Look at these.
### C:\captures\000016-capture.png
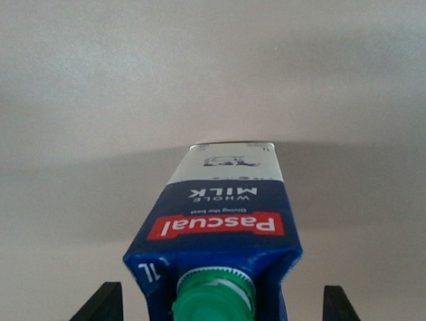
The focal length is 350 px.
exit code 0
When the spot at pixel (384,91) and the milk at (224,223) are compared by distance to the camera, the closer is the milk at (224,223).
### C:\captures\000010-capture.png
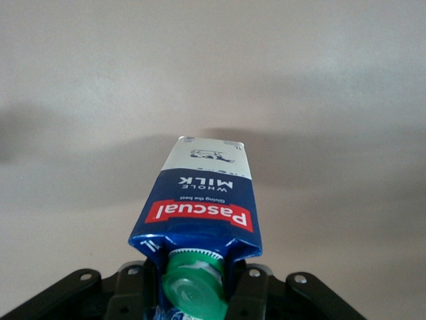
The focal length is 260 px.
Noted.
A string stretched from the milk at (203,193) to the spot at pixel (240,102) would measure 24 cm.
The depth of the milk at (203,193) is 15 cm.
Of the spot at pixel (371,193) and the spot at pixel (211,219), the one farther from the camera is the spot at pixel (371,193).
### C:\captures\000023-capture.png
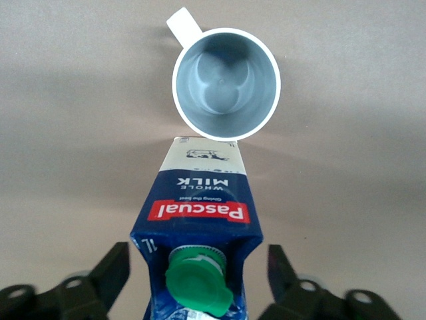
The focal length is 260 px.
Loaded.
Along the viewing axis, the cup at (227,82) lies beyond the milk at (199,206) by 14 cm.
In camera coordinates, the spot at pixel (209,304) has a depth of 12 cm.
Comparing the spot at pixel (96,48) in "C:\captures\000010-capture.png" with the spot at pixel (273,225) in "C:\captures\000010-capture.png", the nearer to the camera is the spot at pixel (96,48) in "C:\captures\000010-capture.png".
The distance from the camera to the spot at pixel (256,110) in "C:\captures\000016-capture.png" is 30 cm.
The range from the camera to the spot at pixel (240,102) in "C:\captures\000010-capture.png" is 36 cm.
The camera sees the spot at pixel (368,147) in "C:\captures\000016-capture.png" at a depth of 30 cm.
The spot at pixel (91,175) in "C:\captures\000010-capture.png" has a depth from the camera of 39 cm.
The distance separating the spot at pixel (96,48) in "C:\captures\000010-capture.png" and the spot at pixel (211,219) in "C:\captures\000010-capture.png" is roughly 32 cm.
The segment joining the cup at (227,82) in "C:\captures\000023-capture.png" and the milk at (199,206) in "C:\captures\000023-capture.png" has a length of 18 cm.
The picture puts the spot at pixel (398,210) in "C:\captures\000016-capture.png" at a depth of 31 cm.
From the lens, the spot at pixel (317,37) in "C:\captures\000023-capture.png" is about 27 cm away.
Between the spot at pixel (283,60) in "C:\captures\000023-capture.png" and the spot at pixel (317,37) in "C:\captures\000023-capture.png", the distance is 4 cm.
